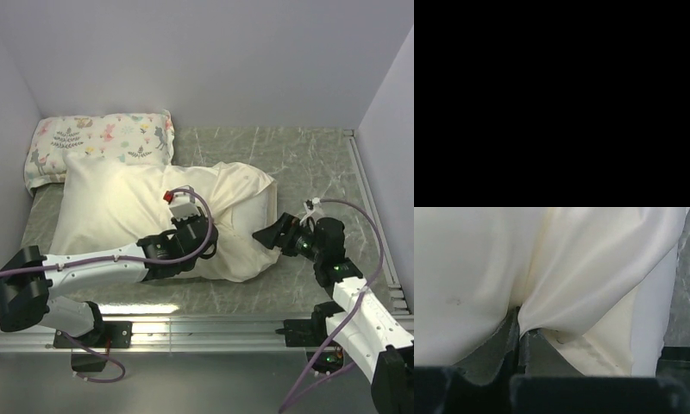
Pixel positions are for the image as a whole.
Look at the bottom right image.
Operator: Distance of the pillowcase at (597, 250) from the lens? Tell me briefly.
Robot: 15.6 centimeters from the camera.
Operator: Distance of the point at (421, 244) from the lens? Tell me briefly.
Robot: 14.6 centimeters from the camera.
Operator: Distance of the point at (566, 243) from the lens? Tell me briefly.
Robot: 15.1 centimeters from the camera.
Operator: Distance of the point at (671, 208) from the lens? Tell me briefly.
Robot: 18.8 centimeters from the camera.
